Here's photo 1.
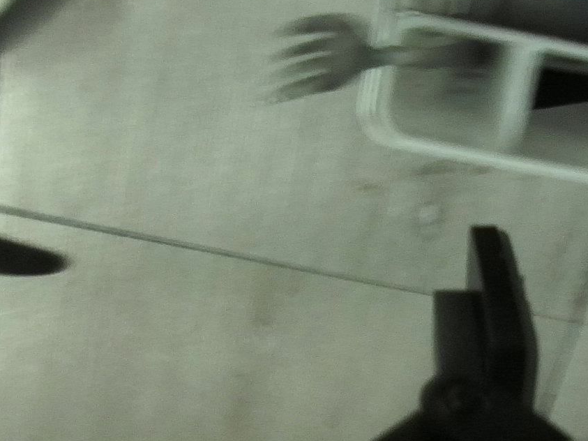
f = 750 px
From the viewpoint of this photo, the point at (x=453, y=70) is 12.7 inches away.
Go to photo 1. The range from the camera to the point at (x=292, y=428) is 16.6 inches.
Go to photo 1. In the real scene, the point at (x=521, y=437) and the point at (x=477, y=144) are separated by 7.4 inches, point to point.
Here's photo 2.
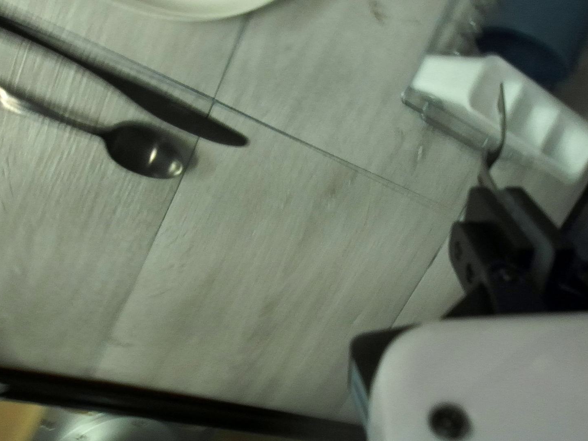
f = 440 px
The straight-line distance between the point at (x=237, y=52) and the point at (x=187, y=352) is 12.3 inches.
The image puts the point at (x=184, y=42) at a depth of 14.2 inches.
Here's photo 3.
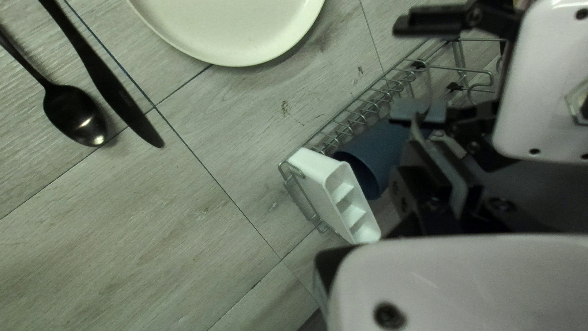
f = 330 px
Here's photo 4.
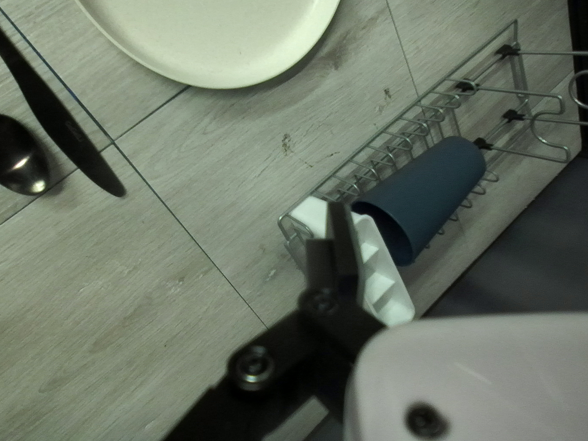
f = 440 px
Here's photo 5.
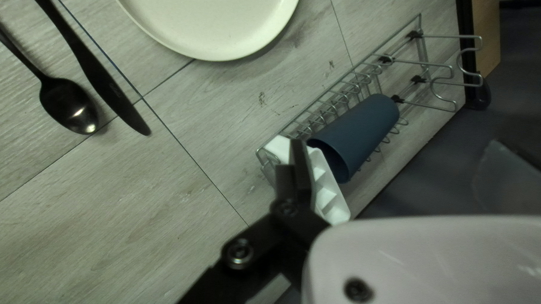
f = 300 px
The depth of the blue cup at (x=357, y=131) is 17.9 inches.
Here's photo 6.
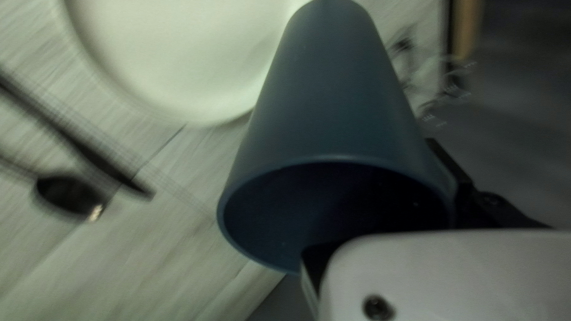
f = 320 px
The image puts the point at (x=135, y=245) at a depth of 15.4 inches.
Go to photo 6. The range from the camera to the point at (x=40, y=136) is 10.5 inches.
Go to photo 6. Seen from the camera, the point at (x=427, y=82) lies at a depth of 30.1 inches.
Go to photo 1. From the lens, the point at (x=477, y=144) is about 10.7 inches away.
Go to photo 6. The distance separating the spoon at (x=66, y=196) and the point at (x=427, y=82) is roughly 29.6 inches.
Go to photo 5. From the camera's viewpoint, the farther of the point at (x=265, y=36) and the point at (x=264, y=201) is the point at (x=264, y=201).
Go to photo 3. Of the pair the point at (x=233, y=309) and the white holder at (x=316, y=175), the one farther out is the point at (x=233, y=309).
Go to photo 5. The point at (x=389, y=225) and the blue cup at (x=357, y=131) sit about 15.3 inches from each other.
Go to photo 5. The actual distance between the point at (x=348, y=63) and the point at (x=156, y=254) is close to 16.8 inches.
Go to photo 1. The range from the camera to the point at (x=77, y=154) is 15.0 inches.
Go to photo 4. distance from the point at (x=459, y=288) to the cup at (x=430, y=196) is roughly 12.1 inches
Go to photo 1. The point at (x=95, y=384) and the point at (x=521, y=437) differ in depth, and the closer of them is the point at (x=521, y=437).
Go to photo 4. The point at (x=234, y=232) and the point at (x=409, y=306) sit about 8.0 inches from each other.
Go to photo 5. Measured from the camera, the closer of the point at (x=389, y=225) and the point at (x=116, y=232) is the point at (x=389, y=225).
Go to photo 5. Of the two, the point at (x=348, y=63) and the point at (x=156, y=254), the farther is the point at (x=348, y=63).
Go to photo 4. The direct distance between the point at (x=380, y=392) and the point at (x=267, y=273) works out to 16.4 inches.
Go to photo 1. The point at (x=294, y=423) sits 16.5 inches from the camera.
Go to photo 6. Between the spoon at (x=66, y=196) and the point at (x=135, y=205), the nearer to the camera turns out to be the spoon at (x=66, y=196).
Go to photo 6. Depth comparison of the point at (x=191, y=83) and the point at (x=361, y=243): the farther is the point at (x=191, y=83).
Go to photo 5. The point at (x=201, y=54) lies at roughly 14.5 inches from the camera.
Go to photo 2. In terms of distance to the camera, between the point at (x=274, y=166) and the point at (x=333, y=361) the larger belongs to the point at (x=333, y=361).
